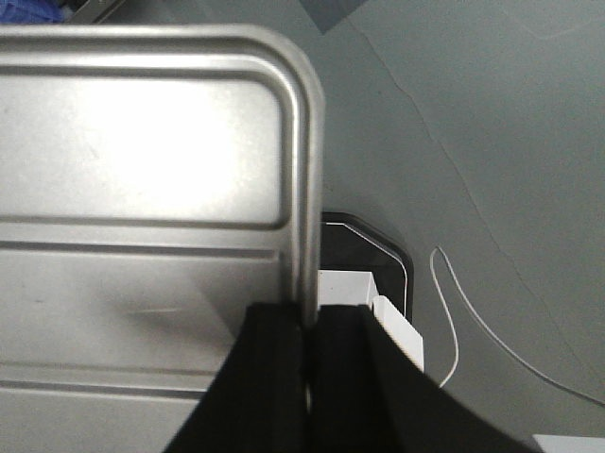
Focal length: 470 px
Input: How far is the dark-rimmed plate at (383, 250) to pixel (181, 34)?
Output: 979 millimeters
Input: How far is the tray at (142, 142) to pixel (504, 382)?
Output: 1385 millimeters
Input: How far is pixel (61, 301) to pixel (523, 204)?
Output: 912 millimeters
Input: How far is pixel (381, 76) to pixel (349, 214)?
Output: 363 millimeters
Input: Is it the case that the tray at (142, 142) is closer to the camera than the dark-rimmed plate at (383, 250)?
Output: Yep
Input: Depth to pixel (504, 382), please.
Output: 1270 millimeters
